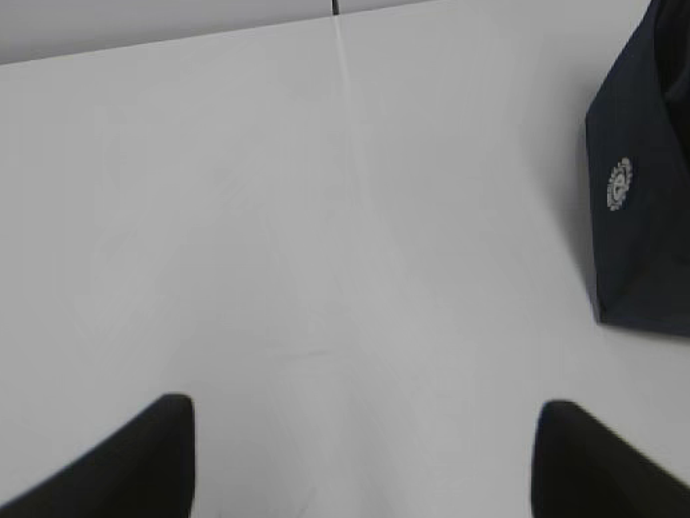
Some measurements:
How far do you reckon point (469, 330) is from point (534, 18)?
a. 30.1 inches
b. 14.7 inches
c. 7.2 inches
b. 14.7 inches
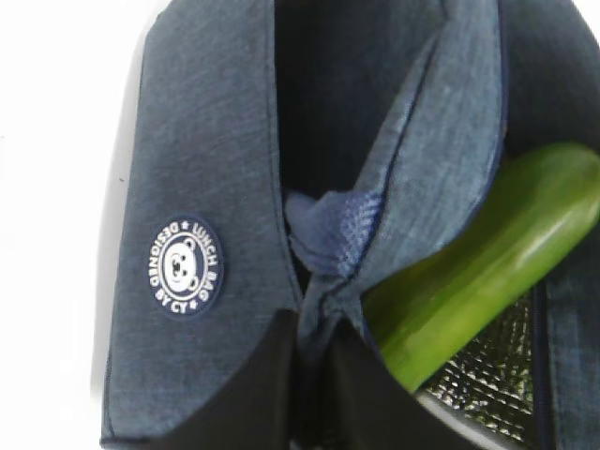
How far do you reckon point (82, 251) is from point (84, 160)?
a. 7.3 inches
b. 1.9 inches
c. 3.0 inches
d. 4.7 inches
b. 1.9 inches
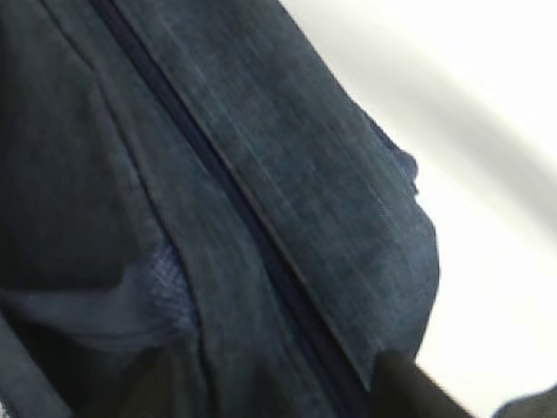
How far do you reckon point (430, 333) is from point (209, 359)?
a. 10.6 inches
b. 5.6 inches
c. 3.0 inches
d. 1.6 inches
a. 10.6 inches
